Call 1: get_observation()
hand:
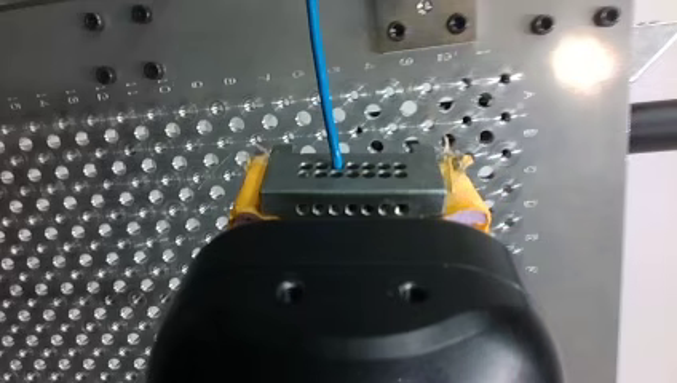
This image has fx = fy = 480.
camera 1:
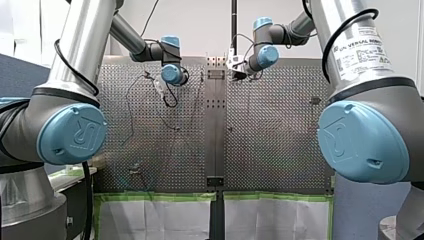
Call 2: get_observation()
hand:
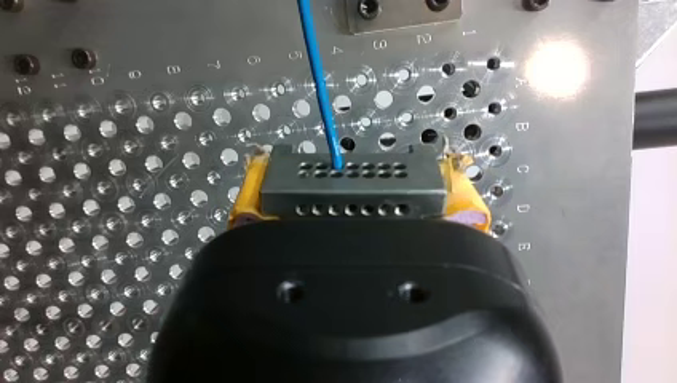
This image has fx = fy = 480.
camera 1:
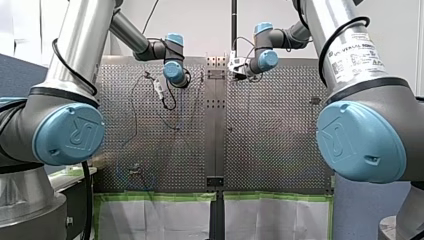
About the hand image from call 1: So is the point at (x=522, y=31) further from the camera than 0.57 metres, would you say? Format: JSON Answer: {"estimate": false}
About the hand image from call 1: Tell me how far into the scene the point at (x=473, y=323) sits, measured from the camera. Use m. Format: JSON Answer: {"estimate_m": 0.067}
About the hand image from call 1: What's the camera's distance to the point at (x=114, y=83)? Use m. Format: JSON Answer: {"estimate_m": 0.284}
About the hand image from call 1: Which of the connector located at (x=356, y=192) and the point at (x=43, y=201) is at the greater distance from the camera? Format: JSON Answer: {"estimate": "point at (x=43, y=201)"}
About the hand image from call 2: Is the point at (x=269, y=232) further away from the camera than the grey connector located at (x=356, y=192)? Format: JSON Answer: {"estimate": false}
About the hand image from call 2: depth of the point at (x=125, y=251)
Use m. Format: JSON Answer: {"estimate_m": 0.264}
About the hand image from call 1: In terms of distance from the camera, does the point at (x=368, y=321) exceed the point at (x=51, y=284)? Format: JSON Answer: {"estimate": false}
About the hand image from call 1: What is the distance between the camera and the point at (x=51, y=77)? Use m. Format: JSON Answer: {"estimate_m": 0.289}
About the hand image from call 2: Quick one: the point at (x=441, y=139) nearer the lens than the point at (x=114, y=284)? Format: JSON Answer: {"estimate": true}
